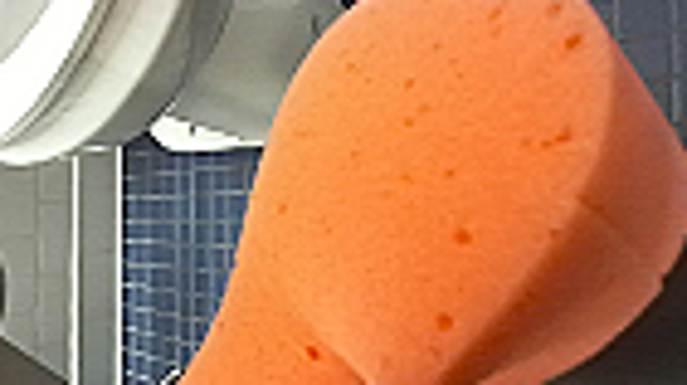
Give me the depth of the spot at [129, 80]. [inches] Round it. 14
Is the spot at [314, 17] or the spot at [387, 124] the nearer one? spot at [387, 124]
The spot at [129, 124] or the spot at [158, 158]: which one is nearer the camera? spot at [129, 124]
